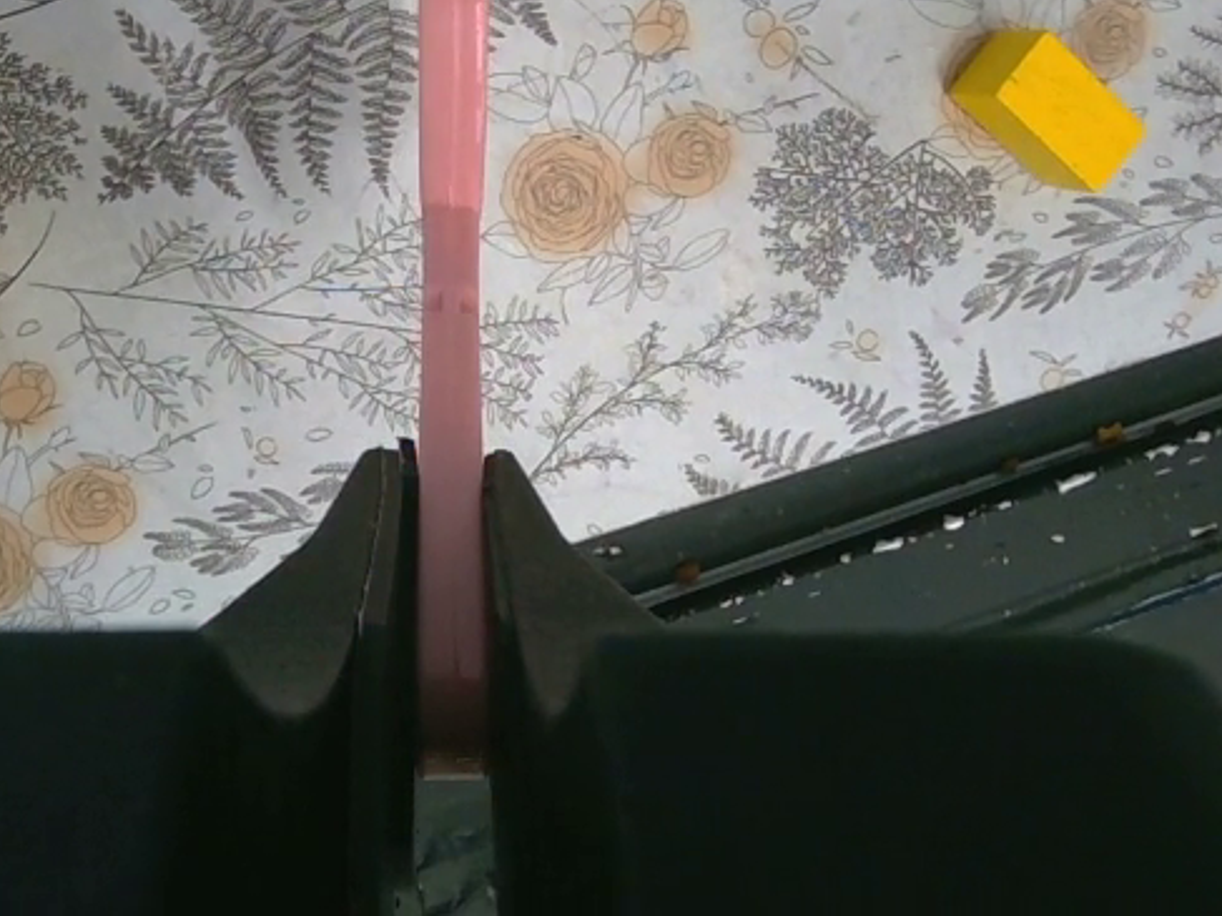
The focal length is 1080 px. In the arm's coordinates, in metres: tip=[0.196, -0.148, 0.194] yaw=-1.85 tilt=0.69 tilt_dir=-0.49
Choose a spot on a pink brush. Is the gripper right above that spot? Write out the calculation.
Pink brush: pixel (455, 708)
Going straight down, the gripper lands at: (351, 266)
Error right in the image ~ -0.006 m, ignoring height (the point only appears right of the landing spot because of the viewpoint)
Error up in the image ~ -0.011 m
Image right, in the arm's axes = (cos(yaw), sin(yaw)) = (cos(-1.85), sin(-1.85)) = (-0.276, -0.961)
Image up, in the arm's axes = (-sin(yaw), cos(yaw)) = (0.961, -0.276)
Move = error right * image right + error up * image up = -0.006 * (-0.276, -0.961) + (-0.011) * (0.961, -0.276) = (-0.009, 0.009) m
New position = tip + move = (0.196, -0.148) + (-0.009, 0.009) = (0.187, -0.139) m
Length of the move = sqrt((-0.009)**2 + 0.009**2) = 0.013 m
Lined up (within 0.02 m)? 0.013 < 0.02, so yes
